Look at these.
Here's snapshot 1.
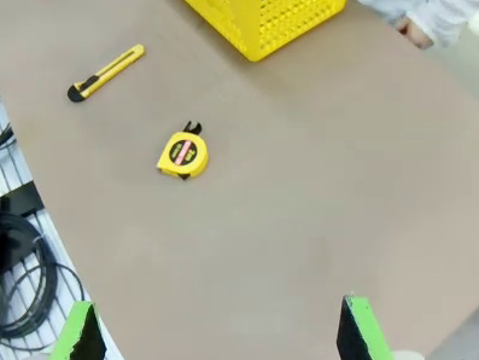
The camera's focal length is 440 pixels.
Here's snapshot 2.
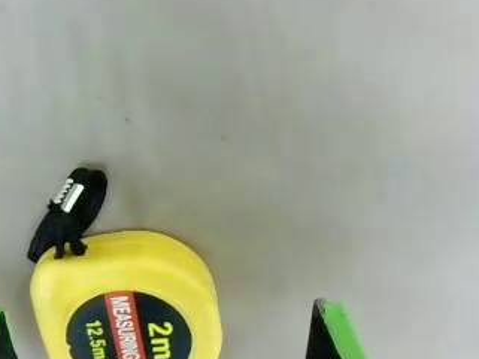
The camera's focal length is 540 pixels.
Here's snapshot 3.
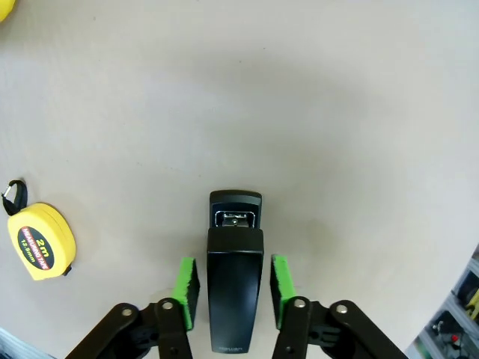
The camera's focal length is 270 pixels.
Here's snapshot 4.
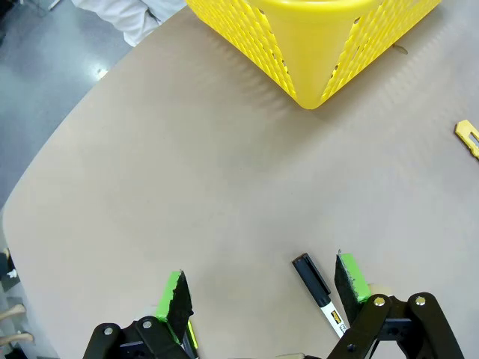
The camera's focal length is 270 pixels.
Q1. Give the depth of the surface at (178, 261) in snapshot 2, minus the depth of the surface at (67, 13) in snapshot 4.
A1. -149.1cm

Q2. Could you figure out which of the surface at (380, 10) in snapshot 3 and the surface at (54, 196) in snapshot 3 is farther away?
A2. The surface at (54, 196) in snapshot 3

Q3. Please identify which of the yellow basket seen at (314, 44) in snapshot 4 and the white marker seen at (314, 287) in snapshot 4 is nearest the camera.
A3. The yellow basket

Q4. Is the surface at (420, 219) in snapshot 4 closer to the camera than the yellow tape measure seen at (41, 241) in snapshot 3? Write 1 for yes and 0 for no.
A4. 0

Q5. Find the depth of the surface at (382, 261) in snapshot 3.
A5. Around 17.7cm

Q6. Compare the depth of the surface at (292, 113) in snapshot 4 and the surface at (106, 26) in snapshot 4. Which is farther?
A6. The surface at (106, 26) in snapshot 4

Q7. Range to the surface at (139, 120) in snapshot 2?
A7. Around 17.3cm

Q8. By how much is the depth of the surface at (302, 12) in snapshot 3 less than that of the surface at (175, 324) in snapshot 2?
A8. 4.7cm

